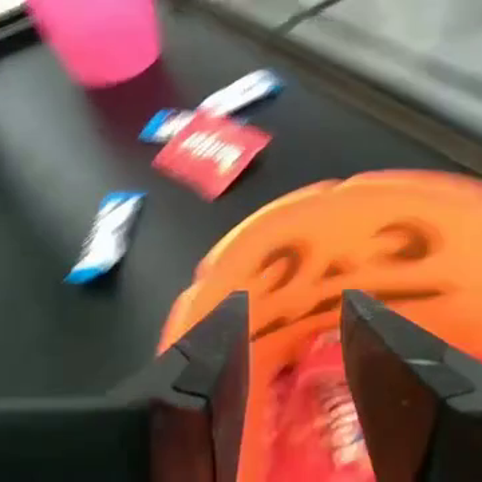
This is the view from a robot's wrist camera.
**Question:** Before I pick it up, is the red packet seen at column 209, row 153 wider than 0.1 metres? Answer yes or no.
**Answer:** No

